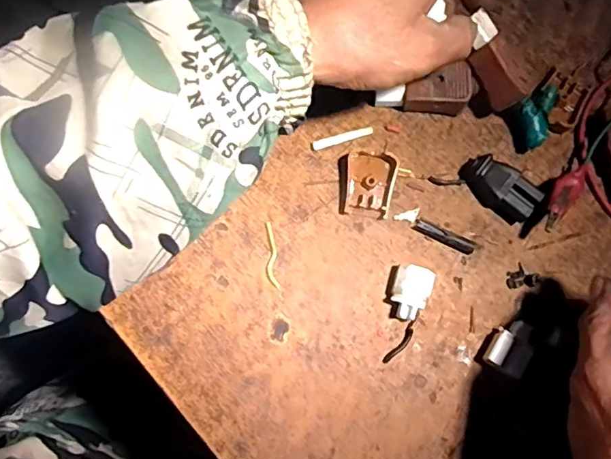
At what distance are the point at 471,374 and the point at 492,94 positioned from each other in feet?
0.566

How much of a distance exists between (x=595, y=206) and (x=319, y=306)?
0.189 metres

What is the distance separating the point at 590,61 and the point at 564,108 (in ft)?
0.139

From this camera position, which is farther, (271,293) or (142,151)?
(271,293)

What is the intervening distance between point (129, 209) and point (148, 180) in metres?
0.019

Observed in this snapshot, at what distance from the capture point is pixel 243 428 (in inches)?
11.81

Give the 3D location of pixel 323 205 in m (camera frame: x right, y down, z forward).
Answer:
(0.011, -0.015, 0.332)

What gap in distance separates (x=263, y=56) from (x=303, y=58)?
20 millimetres

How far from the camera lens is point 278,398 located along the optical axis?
1.002 feet

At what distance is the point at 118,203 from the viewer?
26.2cm

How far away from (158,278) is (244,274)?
52 mm

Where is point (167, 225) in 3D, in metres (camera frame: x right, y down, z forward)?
(-0.073, -0.002, 0.274)

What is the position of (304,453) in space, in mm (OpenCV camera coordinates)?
(-1, 129, 299)

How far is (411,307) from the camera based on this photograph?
1.017 ft

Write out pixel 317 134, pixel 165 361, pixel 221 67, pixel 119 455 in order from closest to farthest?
pixel 221 67 < pixel 165 361 < pixel 317 134 < pixel 119 455

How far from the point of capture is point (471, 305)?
0.324 metres

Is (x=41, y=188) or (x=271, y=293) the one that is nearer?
(x=41, y=188)

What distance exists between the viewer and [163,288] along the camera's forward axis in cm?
31.6

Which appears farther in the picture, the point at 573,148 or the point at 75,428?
the point at 75,428

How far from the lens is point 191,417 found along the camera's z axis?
30.0 centimetres

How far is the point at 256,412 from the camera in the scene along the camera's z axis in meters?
0.302

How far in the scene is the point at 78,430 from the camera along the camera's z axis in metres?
0.540

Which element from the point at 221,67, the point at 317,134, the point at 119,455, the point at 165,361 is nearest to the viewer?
the point at 221,67
